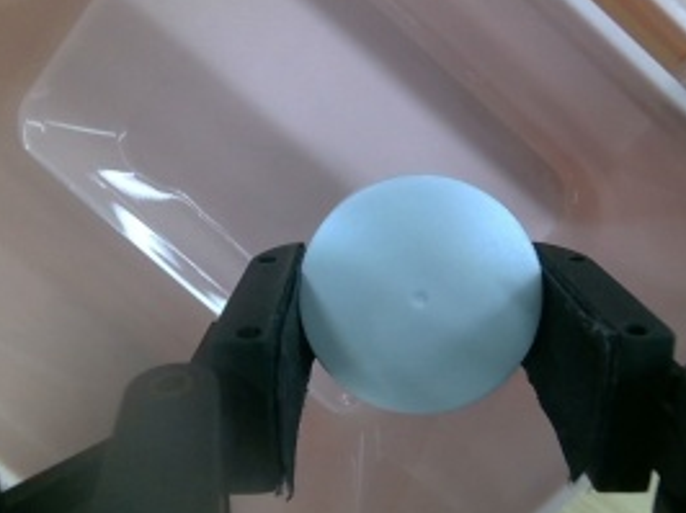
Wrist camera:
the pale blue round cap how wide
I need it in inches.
1.5 in.
